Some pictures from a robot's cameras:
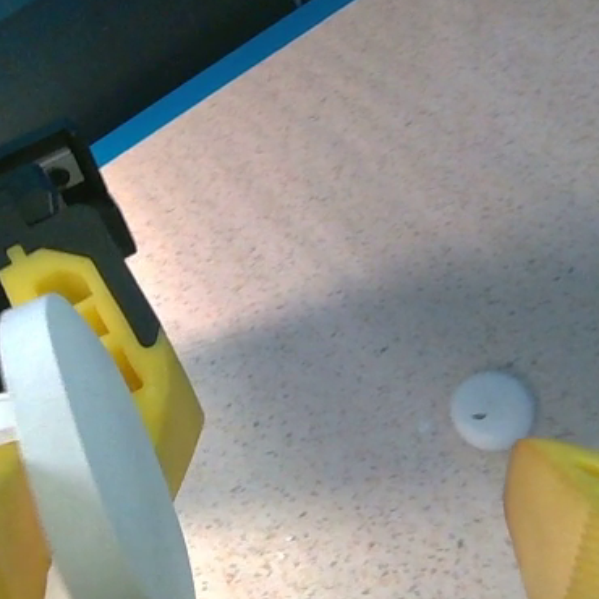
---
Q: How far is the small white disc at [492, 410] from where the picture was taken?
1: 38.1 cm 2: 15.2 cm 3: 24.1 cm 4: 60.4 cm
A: 1
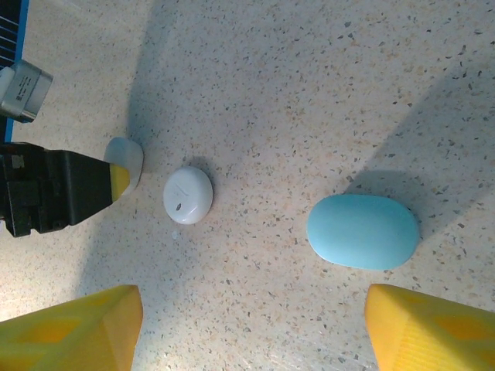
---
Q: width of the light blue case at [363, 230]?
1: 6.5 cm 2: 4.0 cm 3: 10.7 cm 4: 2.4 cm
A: 2
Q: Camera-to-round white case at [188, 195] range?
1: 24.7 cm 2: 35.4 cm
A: 1
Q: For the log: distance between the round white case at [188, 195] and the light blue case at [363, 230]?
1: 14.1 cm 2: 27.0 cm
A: 1
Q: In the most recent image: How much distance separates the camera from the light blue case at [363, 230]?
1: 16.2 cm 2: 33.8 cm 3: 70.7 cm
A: 1
